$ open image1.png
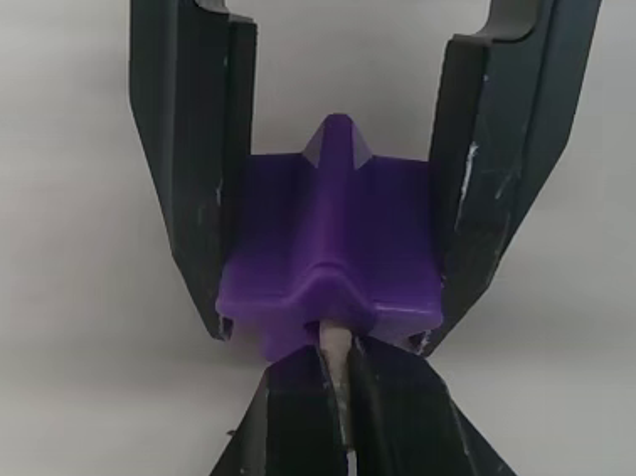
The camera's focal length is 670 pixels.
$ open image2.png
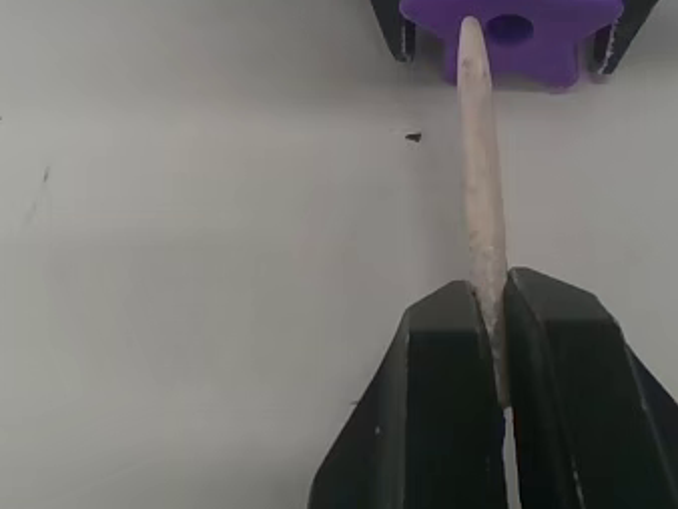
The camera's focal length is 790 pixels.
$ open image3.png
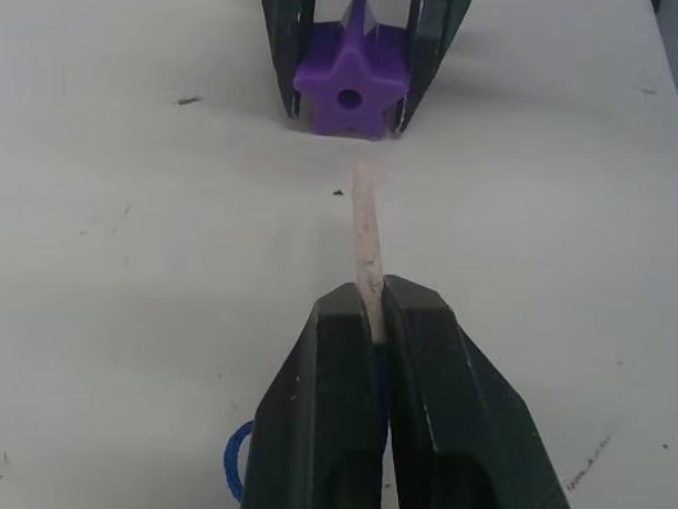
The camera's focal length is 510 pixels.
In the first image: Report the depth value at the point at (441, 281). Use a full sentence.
The point at (441, 281) lies at roughly 93 mm from the camera.

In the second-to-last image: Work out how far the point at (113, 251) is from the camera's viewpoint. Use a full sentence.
The point at (113, 251) sits 124 mm from the camera.

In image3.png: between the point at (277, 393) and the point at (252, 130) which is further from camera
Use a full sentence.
Of the point at (277, 393) and the point at (252, 130), the one sitting further away is the point at (252, 130).

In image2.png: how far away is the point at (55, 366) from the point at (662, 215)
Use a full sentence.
The vector from the point at (662, 215) to the point at (55, 366) has a length of 91 mm.

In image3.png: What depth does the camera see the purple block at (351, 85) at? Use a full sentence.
Relative to the camera, the purple block at (351, 85) sits at a depth of 139 mm.

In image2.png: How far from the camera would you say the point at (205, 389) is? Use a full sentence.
The distance from the camera to the point at (205, 389) is 113 mm.

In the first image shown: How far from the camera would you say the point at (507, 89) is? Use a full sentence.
The point at (507, 89) has a depth from the camera of 81 mm.

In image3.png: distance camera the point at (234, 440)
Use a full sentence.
From where the picture was taken, the point at (234, 440) is about 104 mm away.

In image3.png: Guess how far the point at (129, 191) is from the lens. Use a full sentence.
The distance from the camera to the point at (129, 191) is 140 mm.

